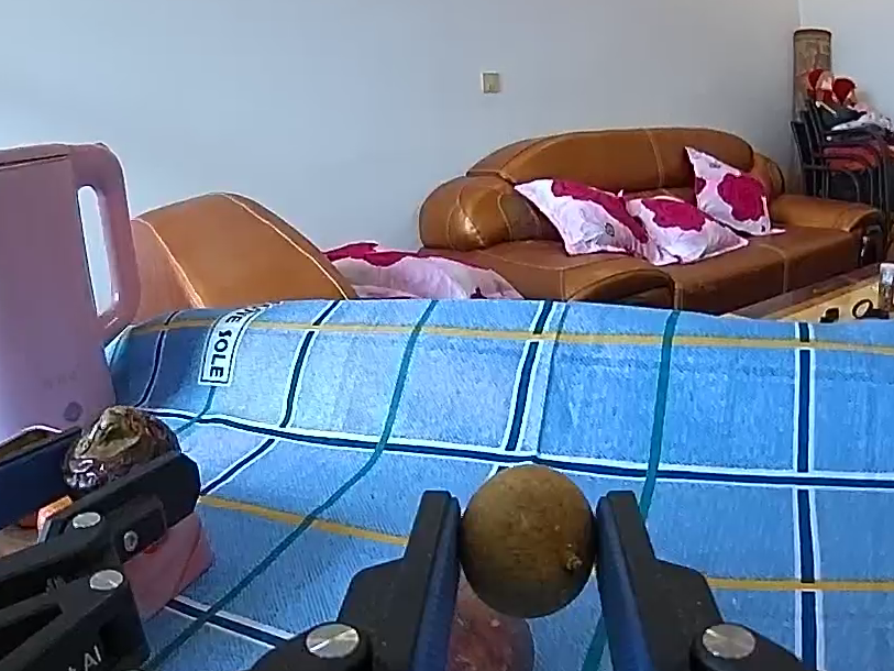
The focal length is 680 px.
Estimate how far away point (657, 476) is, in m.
0.330
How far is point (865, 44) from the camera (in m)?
3.568
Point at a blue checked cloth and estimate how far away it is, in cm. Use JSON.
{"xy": [889, 499], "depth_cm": 28.6}
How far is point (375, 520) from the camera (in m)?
0.314
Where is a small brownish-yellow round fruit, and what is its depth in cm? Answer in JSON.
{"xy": [528, 519], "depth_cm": 11.0}
